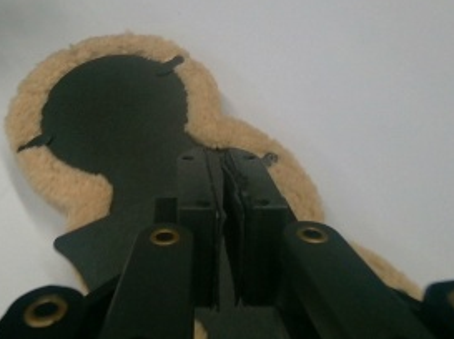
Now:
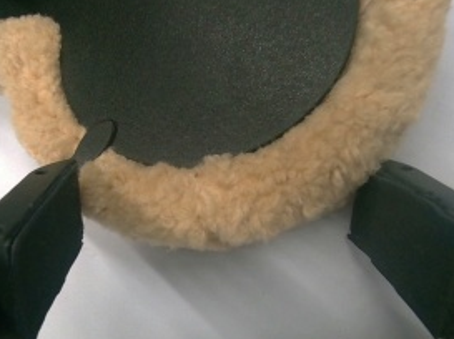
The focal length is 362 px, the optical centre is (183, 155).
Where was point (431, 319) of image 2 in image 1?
on the gripper
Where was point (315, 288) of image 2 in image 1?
out of view
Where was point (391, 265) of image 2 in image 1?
on the gripper
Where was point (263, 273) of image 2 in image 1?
out of view
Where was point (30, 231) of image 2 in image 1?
on the gripper
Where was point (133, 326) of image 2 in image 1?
out of view
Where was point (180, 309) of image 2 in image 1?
out of view
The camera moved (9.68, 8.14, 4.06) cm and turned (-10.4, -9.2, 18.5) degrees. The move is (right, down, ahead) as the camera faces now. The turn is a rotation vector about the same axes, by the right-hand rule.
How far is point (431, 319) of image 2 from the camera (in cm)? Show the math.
Same point in image 1: it moves with the camera, so can't triangulate
Depth by eye ~ 6.5 cm
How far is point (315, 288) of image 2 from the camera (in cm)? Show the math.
Same point in image 1: out of view, so can't triangulate
Depth by eye ~ 9.9 cm
